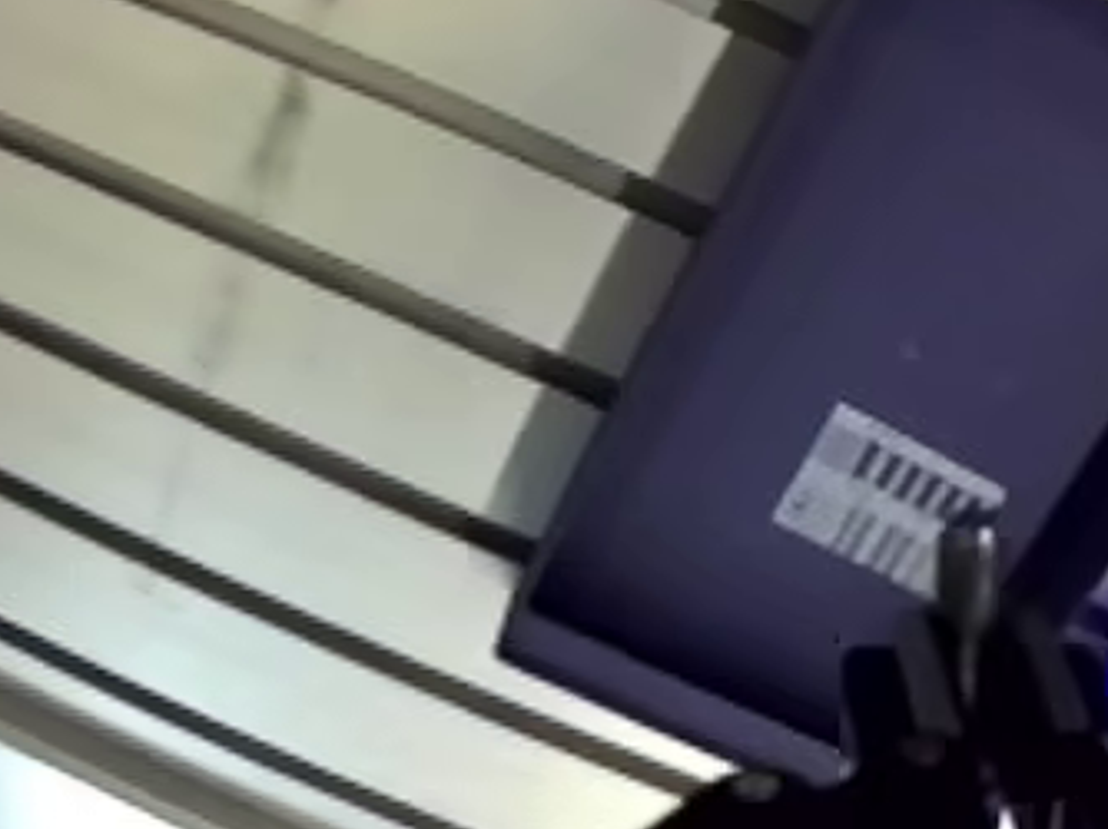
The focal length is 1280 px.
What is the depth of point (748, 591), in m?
0.335
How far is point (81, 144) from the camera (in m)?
0.287
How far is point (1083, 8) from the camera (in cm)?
26.7
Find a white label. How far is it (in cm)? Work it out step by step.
Position in the image: (874, 495)
Endpoints: (858, 566), (919, 444)
Size in pixels = √((919 - 858)² + (566 - 444)²) = 136 px
Actual size ≈ 3.6 cm
Distance = focal length × actual size / size in pixels = 1280 × 3.6 / 136 = 33.9 cm
